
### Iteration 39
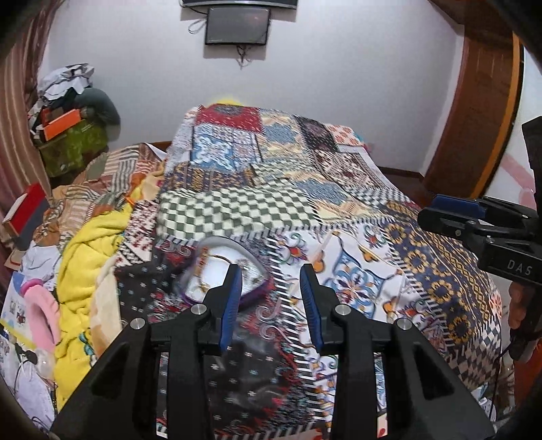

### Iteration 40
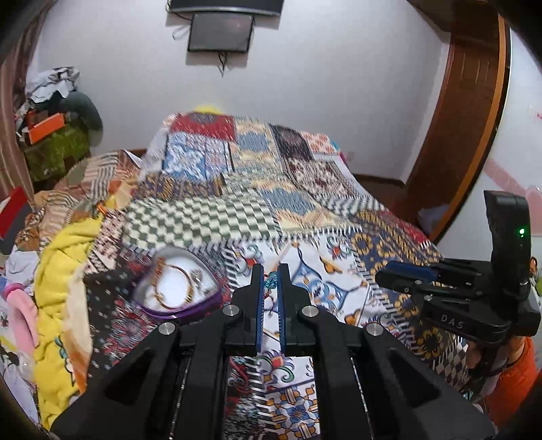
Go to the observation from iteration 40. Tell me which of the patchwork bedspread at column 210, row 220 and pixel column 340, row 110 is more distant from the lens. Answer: pixel column 340, row 110
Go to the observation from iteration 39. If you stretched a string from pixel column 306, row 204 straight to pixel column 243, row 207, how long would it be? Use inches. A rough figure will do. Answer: Close to 4 inches.
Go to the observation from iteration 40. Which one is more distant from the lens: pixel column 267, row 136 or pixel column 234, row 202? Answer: Pixel column 267, row 136 is farther.
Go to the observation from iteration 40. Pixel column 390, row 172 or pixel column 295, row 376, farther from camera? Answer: The more distant is pixel column 390, row 172.
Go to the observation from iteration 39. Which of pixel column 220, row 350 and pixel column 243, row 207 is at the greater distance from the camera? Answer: That would be pixel column 243, row 207.
